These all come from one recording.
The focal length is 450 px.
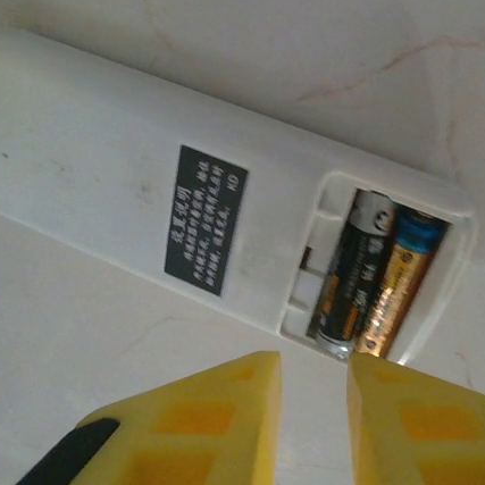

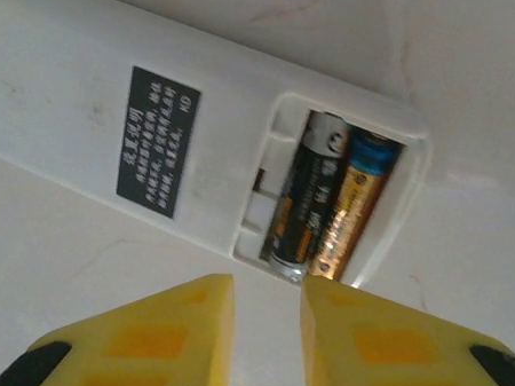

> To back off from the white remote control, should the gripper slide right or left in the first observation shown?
right
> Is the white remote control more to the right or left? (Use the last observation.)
left
